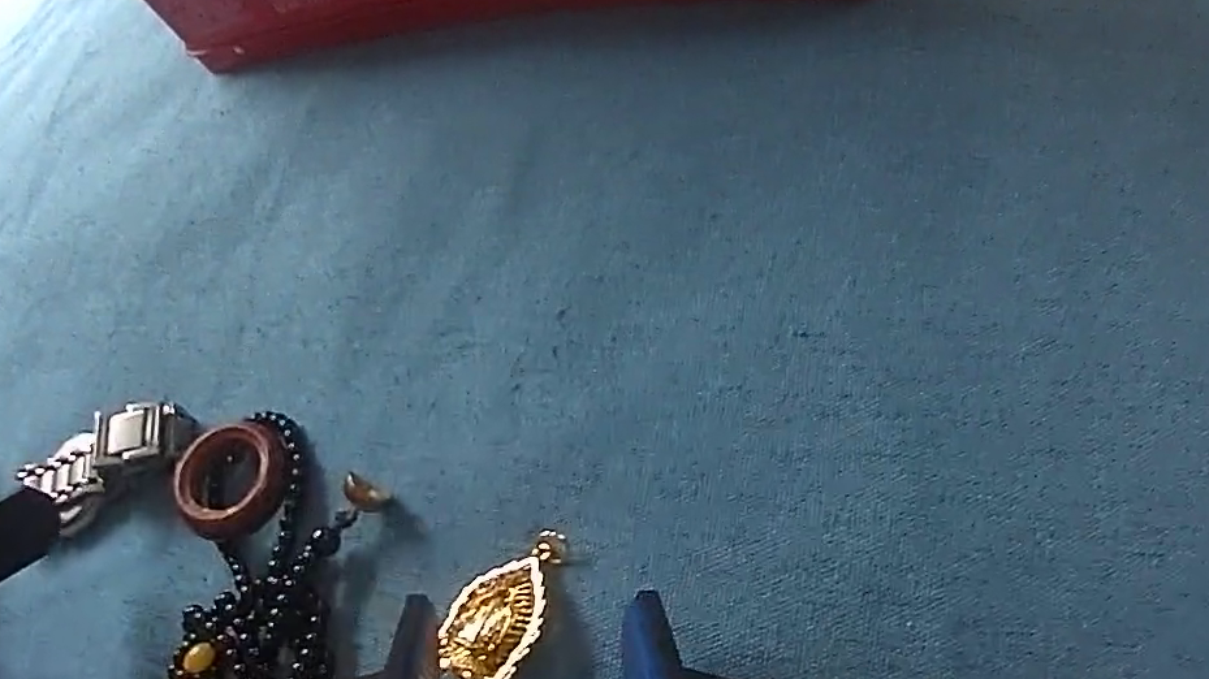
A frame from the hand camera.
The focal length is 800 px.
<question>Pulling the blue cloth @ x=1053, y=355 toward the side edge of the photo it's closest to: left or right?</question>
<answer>right</answer>
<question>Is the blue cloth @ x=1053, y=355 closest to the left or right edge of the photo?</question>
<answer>right</answer>
